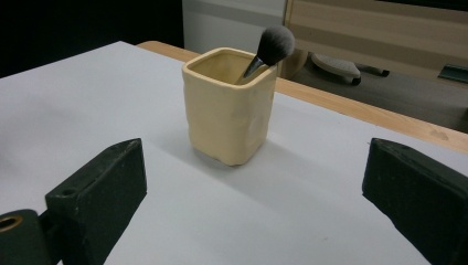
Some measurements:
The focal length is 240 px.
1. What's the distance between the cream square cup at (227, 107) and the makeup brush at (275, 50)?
approximately 7.5 cm
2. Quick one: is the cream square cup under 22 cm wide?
yes
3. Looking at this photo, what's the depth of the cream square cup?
approximately 22.8 cm
